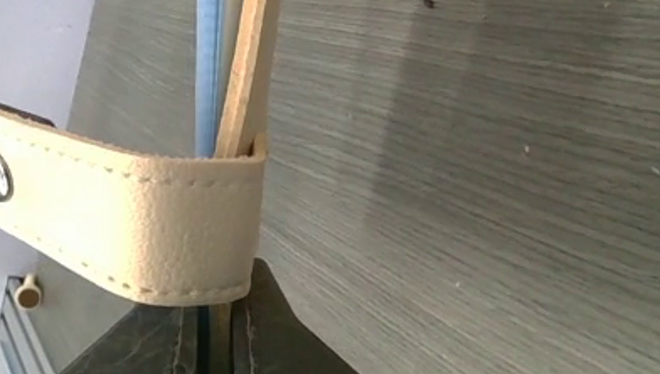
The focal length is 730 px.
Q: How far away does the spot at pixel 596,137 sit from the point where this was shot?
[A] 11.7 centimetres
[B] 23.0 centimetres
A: [B] 23.0 centimetres
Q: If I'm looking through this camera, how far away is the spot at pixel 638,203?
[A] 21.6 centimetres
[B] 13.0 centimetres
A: [A] 21.6 centimetres
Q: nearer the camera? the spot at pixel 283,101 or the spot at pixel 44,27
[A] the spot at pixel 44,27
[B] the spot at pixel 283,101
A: [B] the spot at pixel 283,101
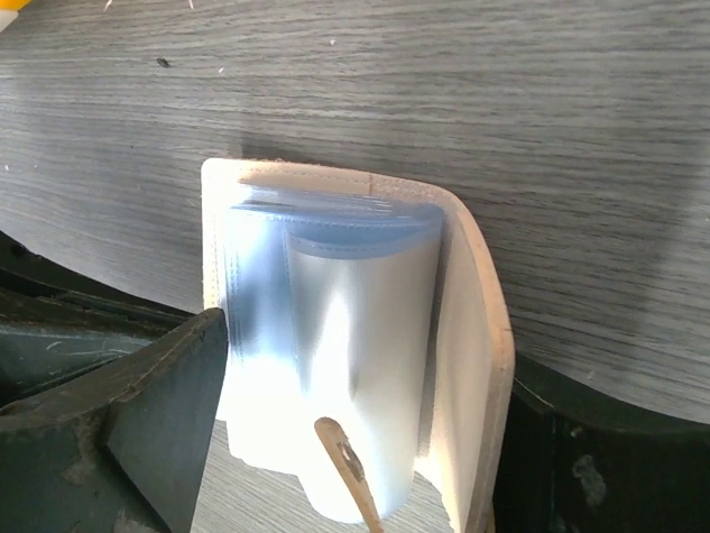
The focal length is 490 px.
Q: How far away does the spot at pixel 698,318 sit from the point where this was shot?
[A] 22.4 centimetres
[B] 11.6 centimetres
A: [B] 11.6 centimetres
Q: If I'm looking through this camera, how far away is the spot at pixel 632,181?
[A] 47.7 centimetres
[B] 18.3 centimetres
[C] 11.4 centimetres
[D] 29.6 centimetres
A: [C] 11.4 centimetres
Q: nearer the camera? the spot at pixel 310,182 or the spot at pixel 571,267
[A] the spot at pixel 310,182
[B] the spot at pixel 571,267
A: [B] the spot at pixel 571,267
